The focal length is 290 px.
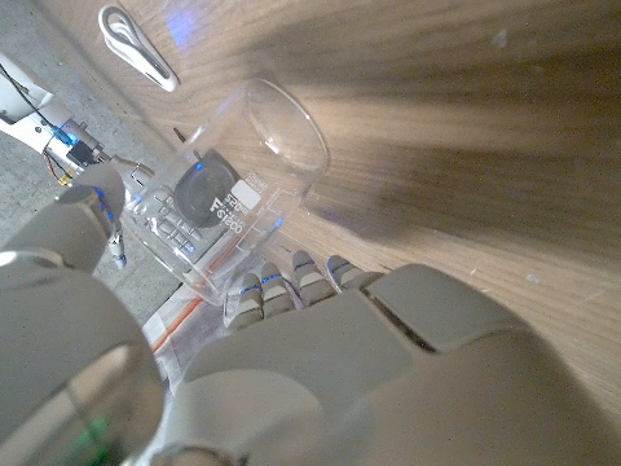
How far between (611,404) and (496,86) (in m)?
0.17

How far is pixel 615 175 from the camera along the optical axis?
3.23 inches

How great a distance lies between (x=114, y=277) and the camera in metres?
0.91

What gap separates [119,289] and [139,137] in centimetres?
48.6

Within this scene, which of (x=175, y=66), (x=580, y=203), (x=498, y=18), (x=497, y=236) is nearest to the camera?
(x=498, y=18)

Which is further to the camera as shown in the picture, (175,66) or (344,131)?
(175,66)

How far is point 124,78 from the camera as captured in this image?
1.193 feet

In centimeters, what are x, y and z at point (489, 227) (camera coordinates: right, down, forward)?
(6.8, -0.2, 12.4)

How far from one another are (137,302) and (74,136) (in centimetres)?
75.8

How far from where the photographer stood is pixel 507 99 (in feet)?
0.28

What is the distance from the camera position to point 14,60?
331mm

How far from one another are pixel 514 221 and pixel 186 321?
95.3 centimetres

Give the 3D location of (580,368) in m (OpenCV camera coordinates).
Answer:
(0.129, 0.061, 0.160)

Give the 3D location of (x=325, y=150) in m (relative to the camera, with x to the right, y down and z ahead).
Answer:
(0.007, -0.040, 0.157)

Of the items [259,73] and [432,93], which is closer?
[432,93]

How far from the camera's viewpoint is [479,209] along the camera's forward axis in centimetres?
12.1

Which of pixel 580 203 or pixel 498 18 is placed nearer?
pixel 498 18

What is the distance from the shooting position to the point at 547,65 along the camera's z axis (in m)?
0.07

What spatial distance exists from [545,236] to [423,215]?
1.84 inches

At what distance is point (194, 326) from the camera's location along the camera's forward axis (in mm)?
865

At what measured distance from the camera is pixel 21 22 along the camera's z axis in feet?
2.03

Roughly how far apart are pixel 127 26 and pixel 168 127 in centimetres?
22.7

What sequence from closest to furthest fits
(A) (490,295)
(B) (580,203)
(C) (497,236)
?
(B) (580,203)
(C) (497,236)
(A) (490,295)
